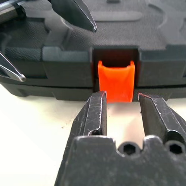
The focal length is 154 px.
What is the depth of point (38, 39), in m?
0.120
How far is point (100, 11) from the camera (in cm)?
15.2
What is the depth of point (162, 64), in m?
0.111
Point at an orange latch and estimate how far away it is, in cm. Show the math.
Pixel: (116, 80)
Edge pixels: (98, 82), (134, 82)
Size in the image = 134 - 98 = 36 px
Real size: about 2.5 cm
Depth = focal length * real size / size in the image = 154 * 2.5 / 36 = 10.7 cm
